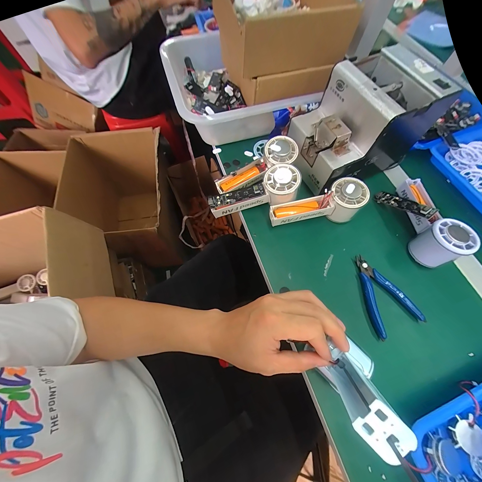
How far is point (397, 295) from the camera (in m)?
0.307
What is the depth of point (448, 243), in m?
0.291
